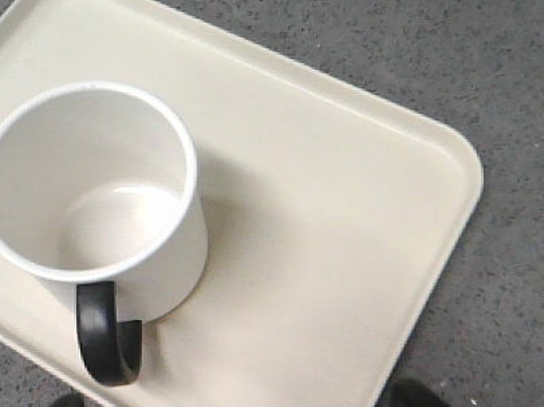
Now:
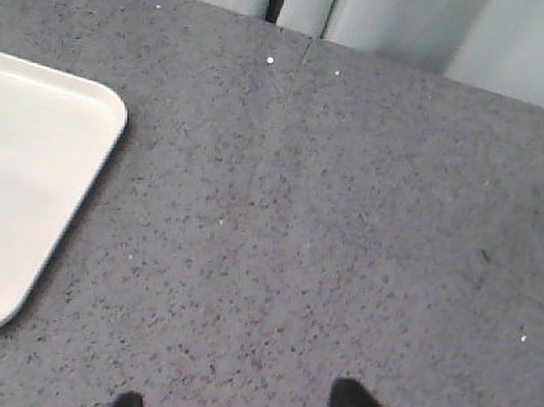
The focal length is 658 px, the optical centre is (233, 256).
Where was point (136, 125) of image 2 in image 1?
[489, 186]
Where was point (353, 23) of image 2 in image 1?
out of view
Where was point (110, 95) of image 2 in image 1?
[465, 149]
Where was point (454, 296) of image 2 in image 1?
out of view
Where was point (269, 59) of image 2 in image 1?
out of view
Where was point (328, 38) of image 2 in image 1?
out of view
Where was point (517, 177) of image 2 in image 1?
out of view
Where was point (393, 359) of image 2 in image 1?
out of view
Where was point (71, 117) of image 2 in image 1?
[405, 172]
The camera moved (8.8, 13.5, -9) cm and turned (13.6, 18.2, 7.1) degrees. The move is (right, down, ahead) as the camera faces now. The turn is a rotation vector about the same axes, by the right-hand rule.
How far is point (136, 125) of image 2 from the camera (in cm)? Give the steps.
Same point in image 1: (489, 186)
Lens distortion: small
Without the rotation = (489, 186) rotated by (-13.6, -18.2, -7.1) degrees = (267, 327)
Disparity in y = 327 - 125 = 202 px
Pixels from centre = 327 - 256 = 71 px
Depth = (focal length * move down - pixels from centre * move ahead) / disparity = (658 * 13.5 - 71 * (-9)) / 202 = (8883 - (-639)) / 202 = 9522 / 202 = 47.1 cm
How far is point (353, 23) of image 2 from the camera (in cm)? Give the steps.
Same point in image 1: out of view, so can't triangulate
Estimated depth ≈ 55.4 cm
